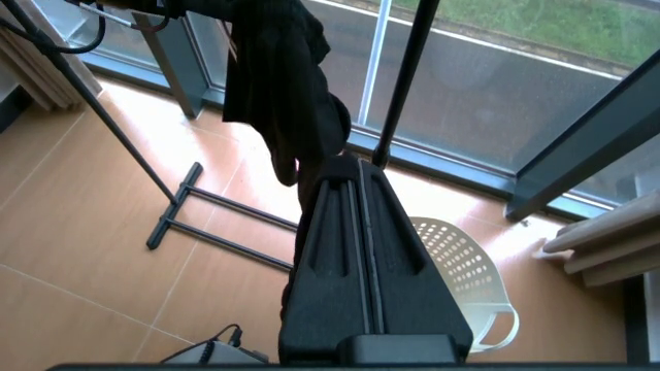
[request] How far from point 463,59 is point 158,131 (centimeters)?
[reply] ~128.9 cm.
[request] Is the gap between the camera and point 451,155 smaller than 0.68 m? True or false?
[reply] False.
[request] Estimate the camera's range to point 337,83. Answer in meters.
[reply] ~1.347 m.
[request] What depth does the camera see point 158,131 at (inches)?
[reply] ~59.2 in.
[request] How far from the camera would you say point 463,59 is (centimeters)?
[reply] ~102.9 cm.
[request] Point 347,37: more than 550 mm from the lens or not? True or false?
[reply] True.
